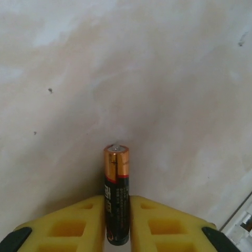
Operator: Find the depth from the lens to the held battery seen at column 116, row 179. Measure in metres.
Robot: About 0.077 m.
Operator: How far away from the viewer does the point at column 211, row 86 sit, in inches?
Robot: About 3.9 in.
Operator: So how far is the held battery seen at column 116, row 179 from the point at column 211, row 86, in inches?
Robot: About 2.5 in.
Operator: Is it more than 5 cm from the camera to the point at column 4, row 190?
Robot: Yep.
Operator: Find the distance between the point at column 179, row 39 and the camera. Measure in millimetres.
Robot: About 86 mm.
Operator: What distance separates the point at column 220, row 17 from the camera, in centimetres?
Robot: About 9.2 cm.
